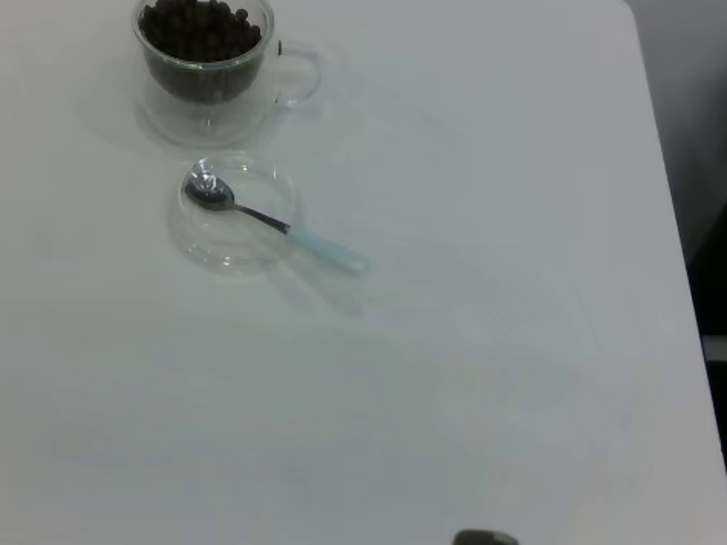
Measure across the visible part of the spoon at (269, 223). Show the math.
Actual size ≈ 12.5 cm
Endpoints: (189, 180), (359, 273)
Apparent size = sqrt((359 - 189)^2 + (273 - 180)^2) = 194 px
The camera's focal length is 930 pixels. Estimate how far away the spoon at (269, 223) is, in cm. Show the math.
Distance from the camera = focal length * actual size / apparent size = 930 * 12.5 / 194 = 59.9 cm
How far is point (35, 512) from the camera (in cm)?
47.8
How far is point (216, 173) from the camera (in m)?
0.61
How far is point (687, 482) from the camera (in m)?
0.51
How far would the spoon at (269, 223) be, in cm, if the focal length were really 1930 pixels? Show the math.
Distance from the camera = focal length * actual size / apparent size = 1930 * 12.5 / 194 = 124.4 cm
